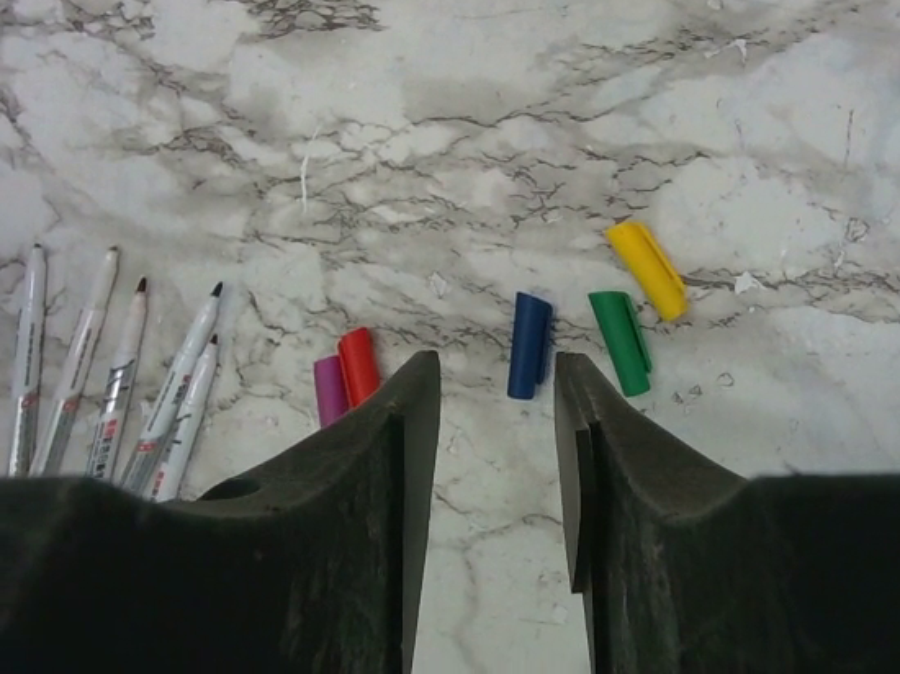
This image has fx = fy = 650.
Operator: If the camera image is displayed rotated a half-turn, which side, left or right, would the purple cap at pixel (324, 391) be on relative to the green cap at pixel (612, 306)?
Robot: right
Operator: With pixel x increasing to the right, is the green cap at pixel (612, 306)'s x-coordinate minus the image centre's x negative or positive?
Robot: positive
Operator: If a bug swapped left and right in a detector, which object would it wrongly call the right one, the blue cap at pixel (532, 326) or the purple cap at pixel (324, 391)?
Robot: the purple cap
